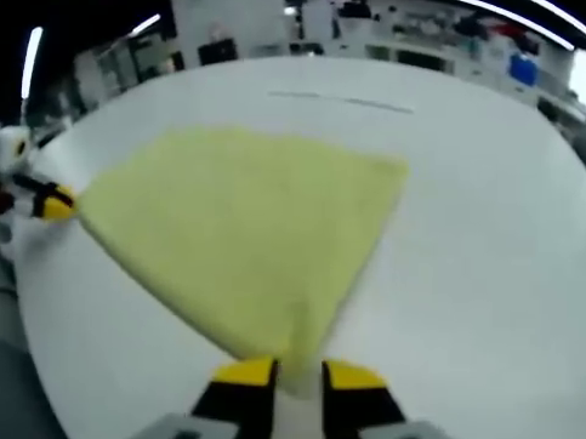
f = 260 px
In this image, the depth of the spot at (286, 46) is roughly 230.8 centimetres.
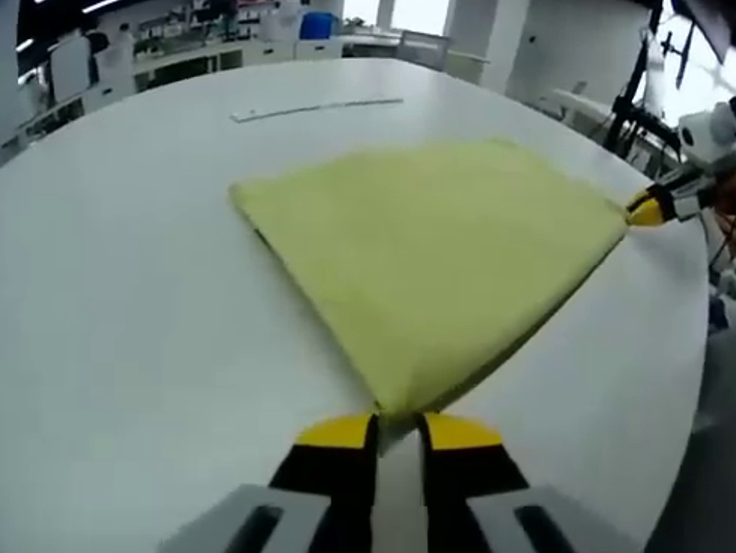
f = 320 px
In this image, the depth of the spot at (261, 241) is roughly 20.7 centimetres.
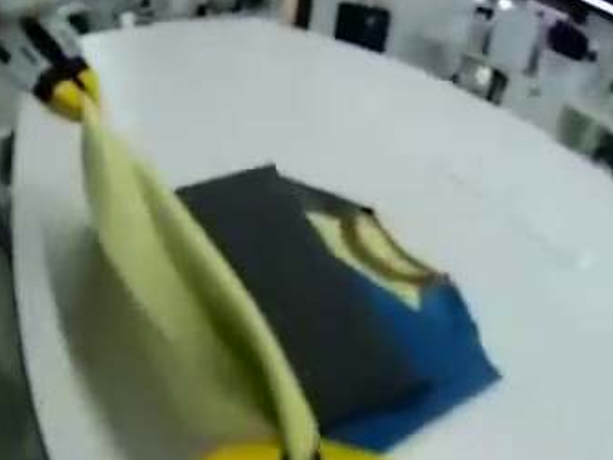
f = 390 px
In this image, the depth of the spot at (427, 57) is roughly 271.8 centimetres.
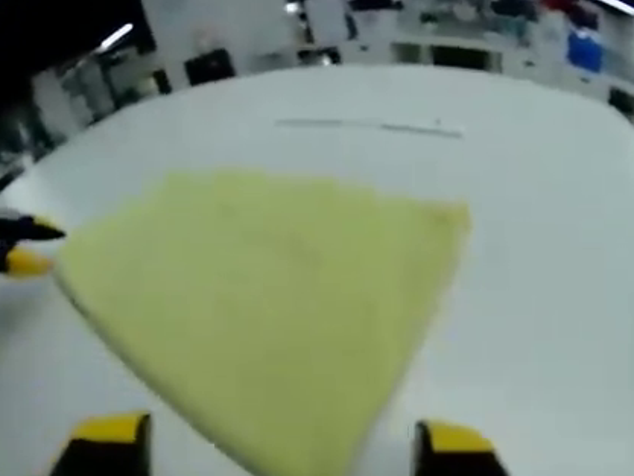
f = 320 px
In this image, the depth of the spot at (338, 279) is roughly 20.2 centimetres.
